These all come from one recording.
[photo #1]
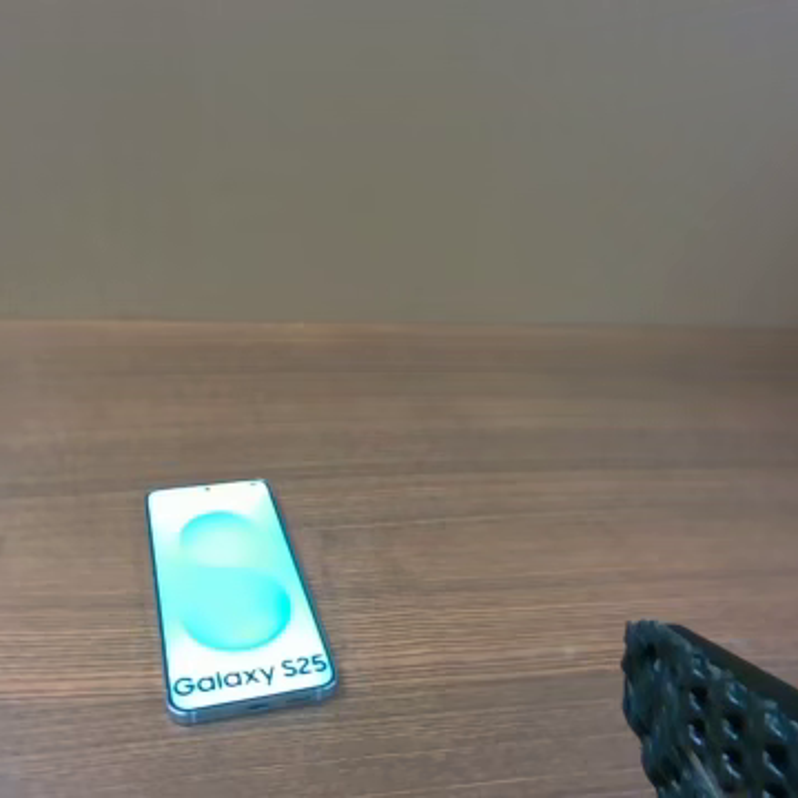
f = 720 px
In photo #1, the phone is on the left.
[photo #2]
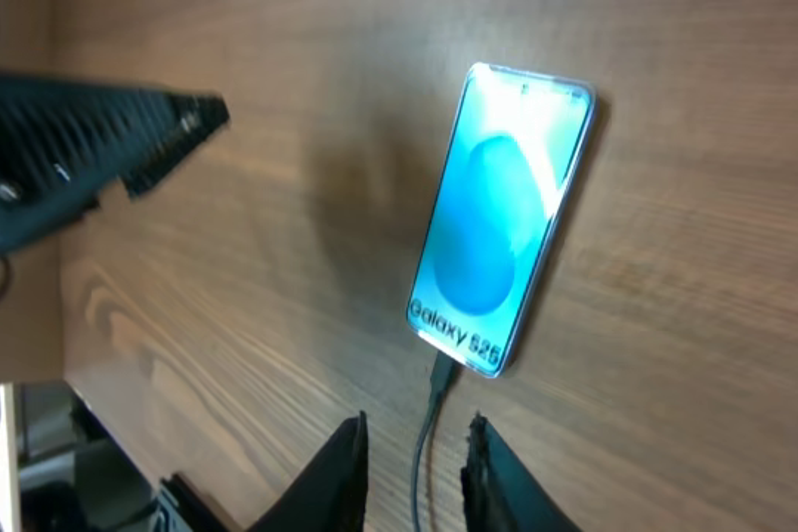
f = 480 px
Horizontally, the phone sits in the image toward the right.
